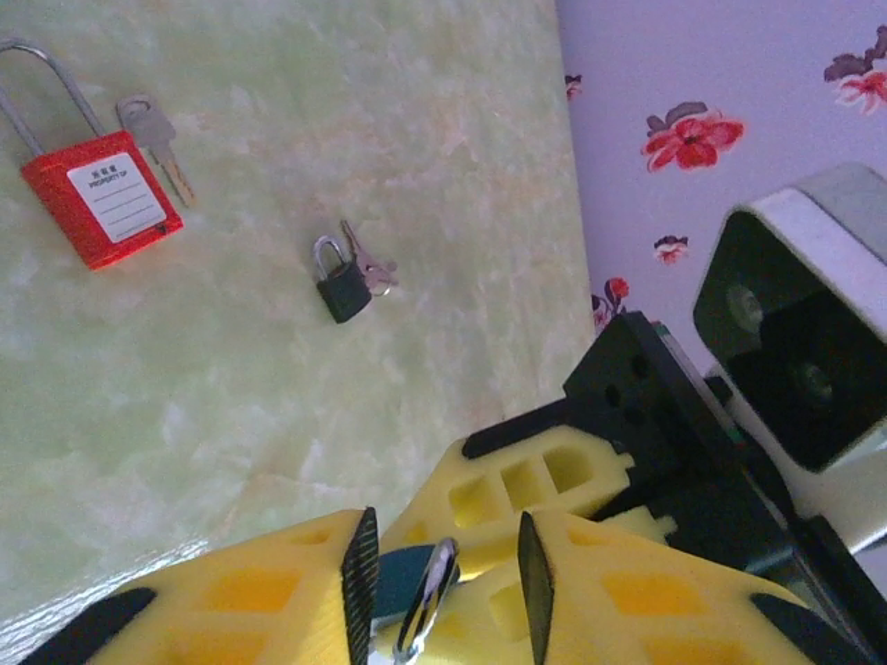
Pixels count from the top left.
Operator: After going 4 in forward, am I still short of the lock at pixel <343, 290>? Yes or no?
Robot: Yes
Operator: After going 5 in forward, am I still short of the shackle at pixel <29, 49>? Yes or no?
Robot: Yes
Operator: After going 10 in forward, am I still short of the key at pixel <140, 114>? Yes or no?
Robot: No
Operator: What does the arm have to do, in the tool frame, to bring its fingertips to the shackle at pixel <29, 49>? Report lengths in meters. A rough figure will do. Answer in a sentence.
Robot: Move 0.17 m to the left, 0.07 m up and 0.17 m forward.
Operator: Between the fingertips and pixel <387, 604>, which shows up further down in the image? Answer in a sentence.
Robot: In the image, pixel <387, 604> appears further down.
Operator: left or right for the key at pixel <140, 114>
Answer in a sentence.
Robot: The key at pixel <140, 114> is positioned to the gripper's left.
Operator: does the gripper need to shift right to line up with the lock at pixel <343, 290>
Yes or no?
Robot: No
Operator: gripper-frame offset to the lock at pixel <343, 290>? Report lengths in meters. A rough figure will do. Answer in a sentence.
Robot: It's 0.07 m to the left, 0.07 m down and 0.23 m forward in the gripper's frame.
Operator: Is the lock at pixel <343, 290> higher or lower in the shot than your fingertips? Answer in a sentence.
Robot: The lock at pixel <343, 290> is higher in the shot.
